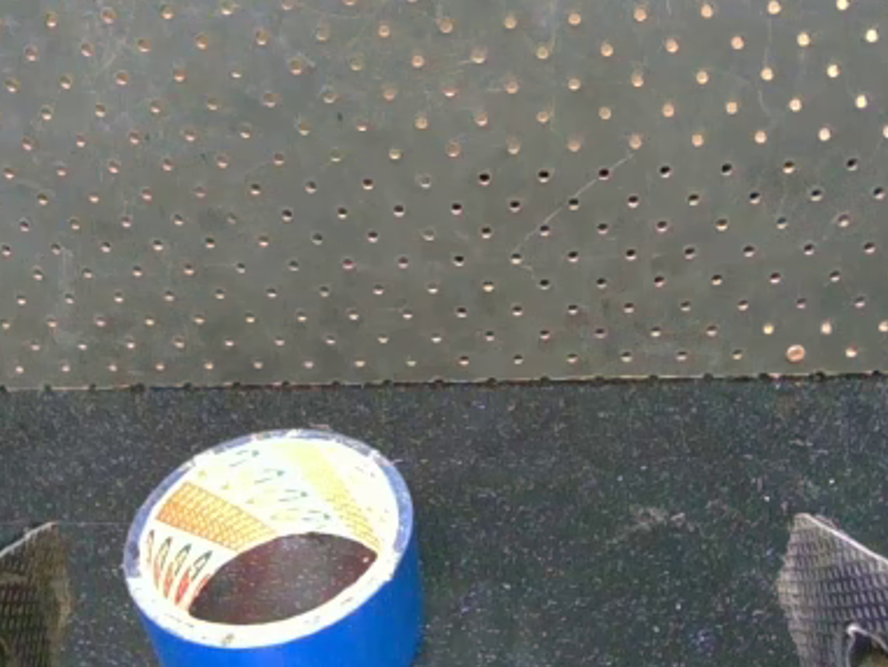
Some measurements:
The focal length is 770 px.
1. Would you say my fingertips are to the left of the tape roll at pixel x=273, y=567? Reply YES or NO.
NO
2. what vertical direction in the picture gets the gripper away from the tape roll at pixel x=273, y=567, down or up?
Up
